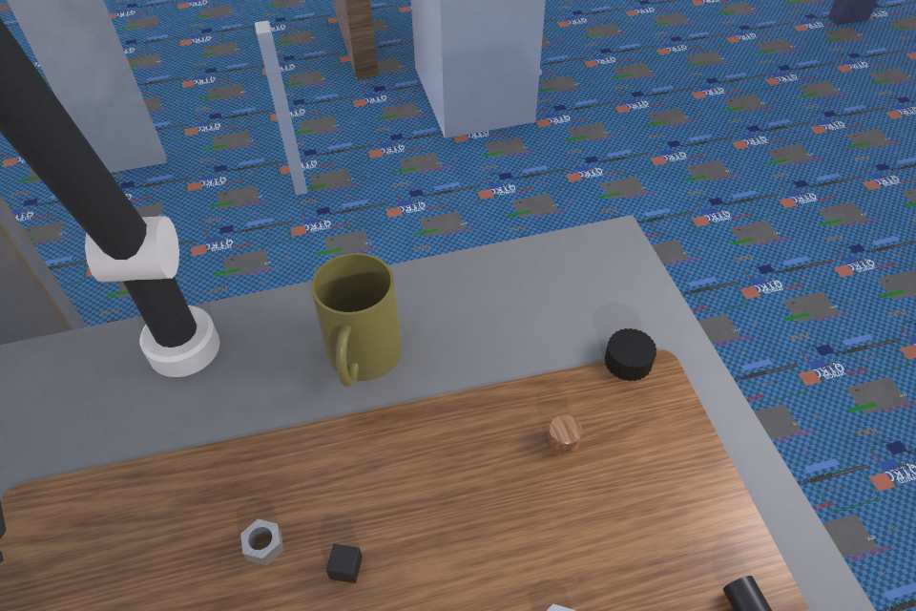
Input: Distance, the nut near <254, 535> to pixel <499, 311>? Report lengths in millimetres.
Output: 347 mm
Input: Which one is less deep in the scene, the cap near <630, 354> or the cube near <343, 563>?
Output: the cube
Input: What's the 3D distance the cap near <630, 354> to the mug near <361, 328>? Report lengths in millimetres.
Output: 275 mm
